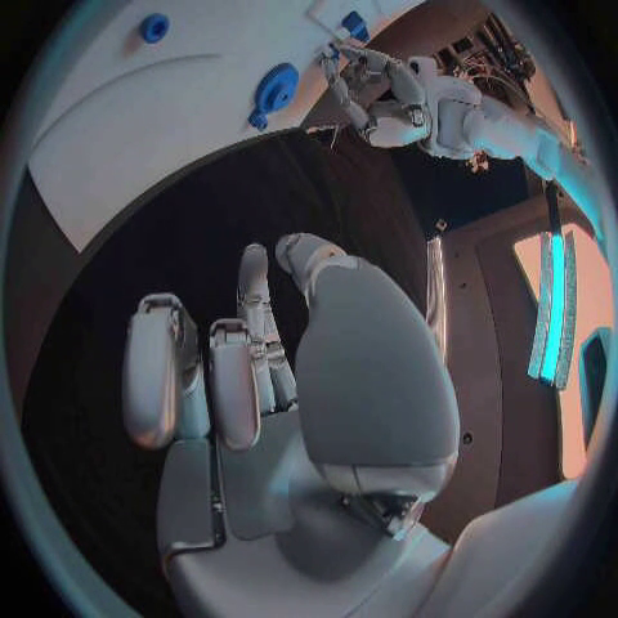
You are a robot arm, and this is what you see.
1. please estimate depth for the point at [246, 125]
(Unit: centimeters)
17.6 centimeters.
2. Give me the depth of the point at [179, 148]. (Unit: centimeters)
12.0 centimeters.
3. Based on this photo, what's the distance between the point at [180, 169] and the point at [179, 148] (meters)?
0.030 meters.
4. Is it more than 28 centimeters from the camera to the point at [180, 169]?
No.
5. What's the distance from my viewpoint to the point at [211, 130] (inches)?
5.4 inches.
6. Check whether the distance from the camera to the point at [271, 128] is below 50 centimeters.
Yes.
